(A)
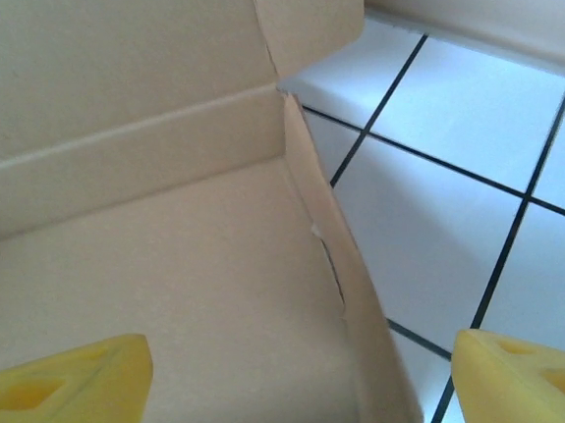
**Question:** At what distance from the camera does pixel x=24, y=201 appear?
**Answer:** 22.8cm

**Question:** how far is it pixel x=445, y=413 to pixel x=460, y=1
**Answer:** 26.7cm

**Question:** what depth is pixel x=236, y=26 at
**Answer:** 17.4cm

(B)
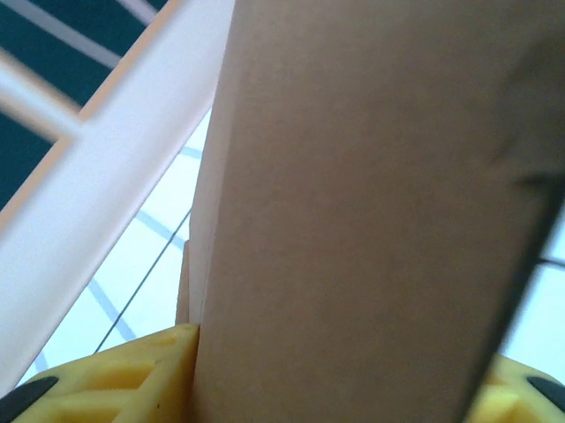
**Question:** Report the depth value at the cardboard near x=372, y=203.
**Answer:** 5.8cm

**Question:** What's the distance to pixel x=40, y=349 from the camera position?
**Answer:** 41.2cm

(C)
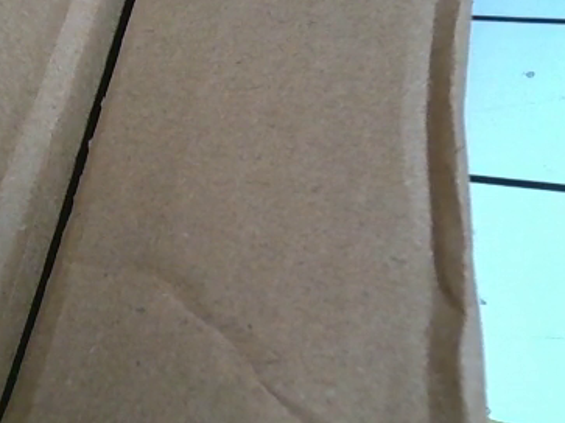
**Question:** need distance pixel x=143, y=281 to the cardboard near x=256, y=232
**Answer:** 1.3cm

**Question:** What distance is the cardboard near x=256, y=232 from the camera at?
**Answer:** 6.6cm

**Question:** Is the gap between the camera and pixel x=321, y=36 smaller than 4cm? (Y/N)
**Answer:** N

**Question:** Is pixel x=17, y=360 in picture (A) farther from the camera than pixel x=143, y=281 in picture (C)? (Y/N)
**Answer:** Y

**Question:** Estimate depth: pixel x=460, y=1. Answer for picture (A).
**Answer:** 27.1cm

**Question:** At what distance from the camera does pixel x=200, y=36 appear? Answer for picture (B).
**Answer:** 46.8cm

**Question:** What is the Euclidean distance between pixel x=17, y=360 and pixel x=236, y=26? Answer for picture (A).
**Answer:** 20.5cm

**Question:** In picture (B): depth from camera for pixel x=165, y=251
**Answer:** 36.9cm

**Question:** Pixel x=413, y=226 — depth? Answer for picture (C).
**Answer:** 6.5cm

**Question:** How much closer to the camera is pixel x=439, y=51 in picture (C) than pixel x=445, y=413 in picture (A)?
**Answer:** 9.6cm

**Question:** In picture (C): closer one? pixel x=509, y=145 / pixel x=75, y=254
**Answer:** Pixel x=75, y=254

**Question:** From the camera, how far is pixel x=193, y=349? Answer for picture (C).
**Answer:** 6.0cm

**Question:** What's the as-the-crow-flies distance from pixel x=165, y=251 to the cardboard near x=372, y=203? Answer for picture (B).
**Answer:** 34.2cm

